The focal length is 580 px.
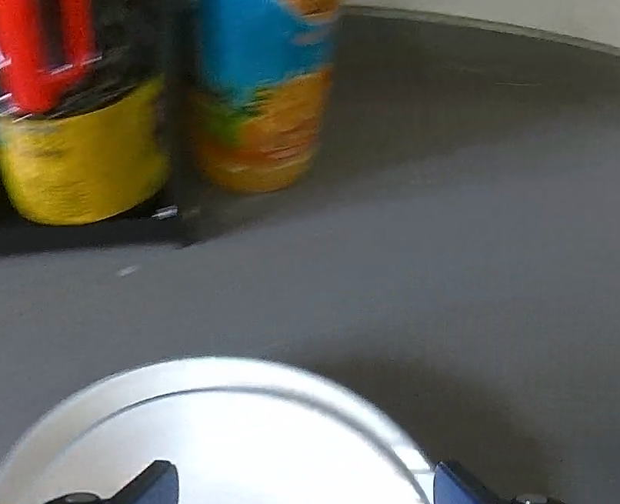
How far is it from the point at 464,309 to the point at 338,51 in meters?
0.248

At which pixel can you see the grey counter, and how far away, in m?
[467,251], 0.360 m

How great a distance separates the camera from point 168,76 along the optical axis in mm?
238

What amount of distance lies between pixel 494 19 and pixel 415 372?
1.113 feet

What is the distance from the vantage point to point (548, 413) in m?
0.300

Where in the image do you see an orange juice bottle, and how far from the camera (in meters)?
(268, 21), 0.261 meters

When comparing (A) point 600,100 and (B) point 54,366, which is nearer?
(B) point 54,366

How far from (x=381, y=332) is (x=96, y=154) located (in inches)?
7.12

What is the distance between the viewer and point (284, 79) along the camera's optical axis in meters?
0.293

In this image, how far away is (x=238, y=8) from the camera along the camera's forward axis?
25.6 centimetres

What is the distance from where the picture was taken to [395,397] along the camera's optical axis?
0.966 feet

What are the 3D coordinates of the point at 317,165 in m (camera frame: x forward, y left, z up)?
(0.385, -0.005, 0.059)

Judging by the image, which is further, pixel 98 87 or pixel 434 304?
pixel 434 304

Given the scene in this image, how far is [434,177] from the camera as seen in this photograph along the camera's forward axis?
396mm

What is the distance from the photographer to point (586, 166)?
0.435 m

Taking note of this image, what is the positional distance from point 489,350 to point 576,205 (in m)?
0.162

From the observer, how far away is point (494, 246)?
366 millimetres

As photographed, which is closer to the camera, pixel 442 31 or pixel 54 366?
pixel 54 366

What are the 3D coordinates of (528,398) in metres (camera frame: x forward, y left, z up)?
(0.304, -0.125, -0.081)
